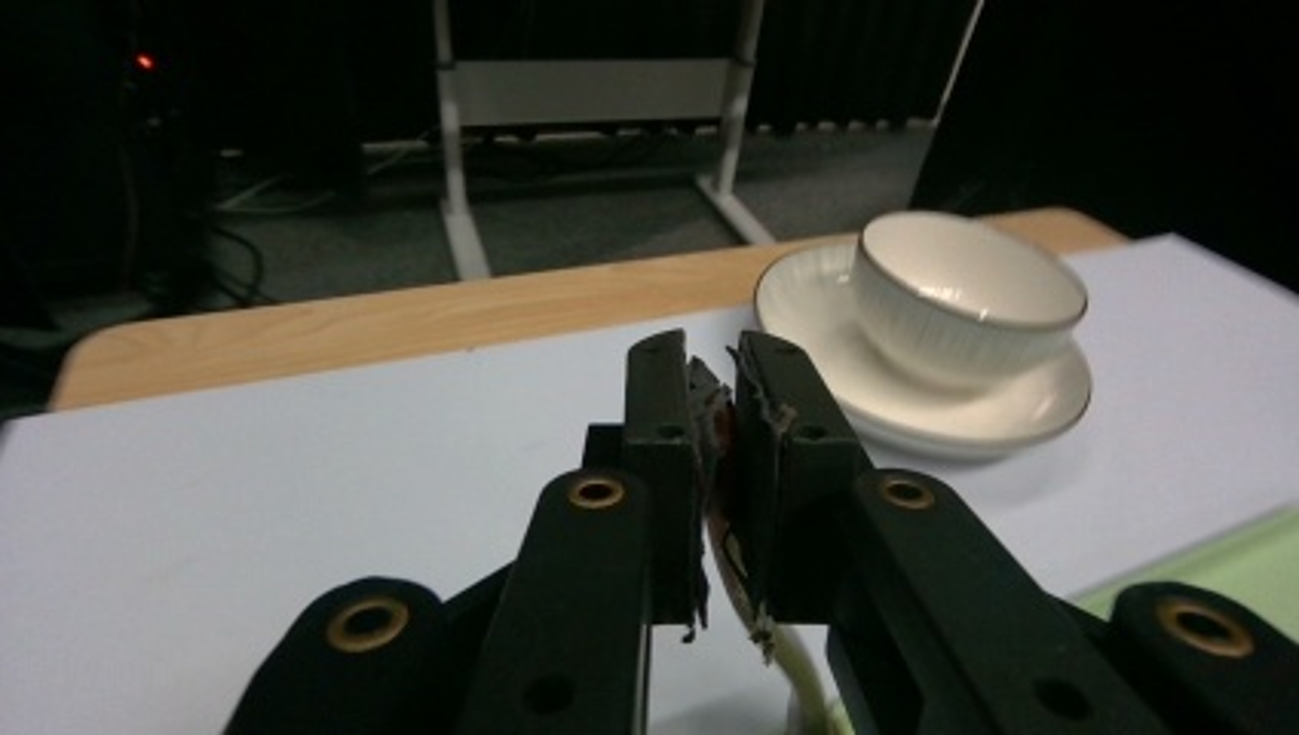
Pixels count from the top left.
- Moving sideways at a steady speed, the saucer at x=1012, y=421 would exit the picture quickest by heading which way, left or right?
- Right
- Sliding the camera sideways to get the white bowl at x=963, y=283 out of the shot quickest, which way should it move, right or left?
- Left
